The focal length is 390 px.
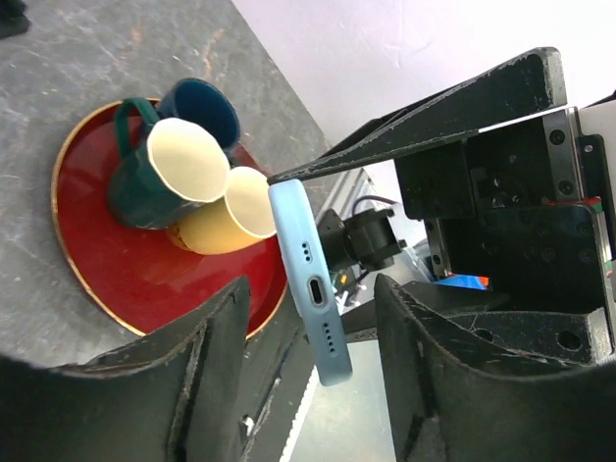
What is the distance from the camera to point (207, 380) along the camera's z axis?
0.274 feet

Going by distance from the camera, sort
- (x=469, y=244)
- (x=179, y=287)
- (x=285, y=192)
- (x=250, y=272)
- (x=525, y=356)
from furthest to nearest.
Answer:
(x=250, y=272)
(x=179, y=287)
(x=469, y=244)
(x=285, y=192)
(x=525, y=356)

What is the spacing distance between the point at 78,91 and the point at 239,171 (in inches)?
7.67

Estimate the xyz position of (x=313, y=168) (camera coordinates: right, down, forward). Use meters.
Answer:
(0.002, -0.027, 0.168)

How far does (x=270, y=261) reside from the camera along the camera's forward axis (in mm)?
545

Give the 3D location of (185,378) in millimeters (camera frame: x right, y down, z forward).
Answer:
(-22, 27, 70)

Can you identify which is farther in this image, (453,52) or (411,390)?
(453,52)

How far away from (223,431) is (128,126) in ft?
1.166

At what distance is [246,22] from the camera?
28.01 inches

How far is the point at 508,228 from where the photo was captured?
16.7cm

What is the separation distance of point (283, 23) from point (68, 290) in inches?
23.75

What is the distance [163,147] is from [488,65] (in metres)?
0.599

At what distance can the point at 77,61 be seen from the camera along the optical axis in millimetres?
423

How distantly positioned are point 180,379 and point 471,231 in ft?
0.554

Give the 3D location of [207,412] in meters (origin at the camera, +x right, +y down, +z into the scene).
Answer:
(-0.022, 0.040, 0.084)

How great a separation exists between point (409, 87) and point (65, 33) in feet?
1.823

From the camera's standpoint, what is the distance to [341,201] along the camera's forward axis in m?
0.758

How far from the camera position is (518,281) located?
0.170 meters

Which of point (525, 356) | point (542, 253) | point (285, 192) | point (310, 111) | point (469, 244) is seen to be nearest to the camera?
point (525, 356)

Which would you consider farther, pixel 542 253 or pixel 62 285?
pixel 62 285

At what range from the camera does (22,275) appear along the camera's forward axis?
1.057 ft

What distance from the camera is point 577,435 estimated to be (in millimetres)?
35

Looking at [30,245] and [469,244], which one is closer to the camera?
[469,244]
